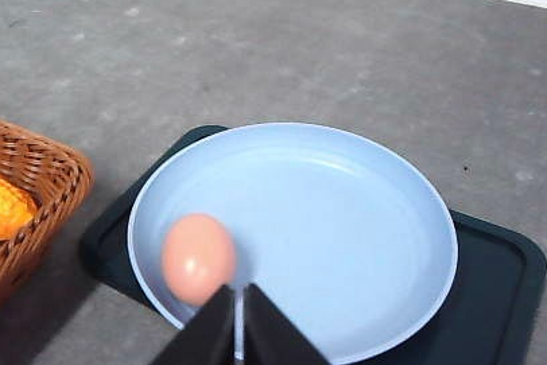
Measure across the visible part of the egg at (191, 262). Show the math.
True span ≈ 4.6 cm
Edges: (168, 286), (225, 229)
Span in the image = √((225 - 168)² + (286 - 229)²) = 81 px
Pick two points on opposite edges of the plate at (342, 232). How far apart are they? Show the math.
True span ≈ 19.7 cm
Edges: (136, 200), (454, 274)
Span in the image = √((454 - 136)² + (274 - 200)²) = 326 px
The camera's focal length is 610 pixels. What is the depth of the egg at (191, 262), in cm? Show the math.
Distance = focal length · true span / span in the image = 610 · 4.6 / 81 = 34.6 cm
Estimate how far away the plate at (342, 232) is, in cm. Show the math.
Distance = focal length · true span / span in the image = 610 · 19.7 / 326 = 36.9 cm
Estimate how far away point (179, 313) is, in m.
0.337
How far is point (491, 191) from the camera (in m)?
0.443
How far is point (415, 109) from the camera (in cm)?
51.9
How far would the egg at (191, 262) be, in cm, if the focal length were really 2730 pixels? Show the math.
Distance = focal length · true span / span in the image = 2730 · 4.6 / 81 = 155.0 cm
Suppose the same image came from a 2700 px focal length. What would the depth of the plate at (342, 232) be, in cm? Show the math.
Distance = focal length · true span / span in the image = 2700 · 19.7 / 326 = 163.2 cm
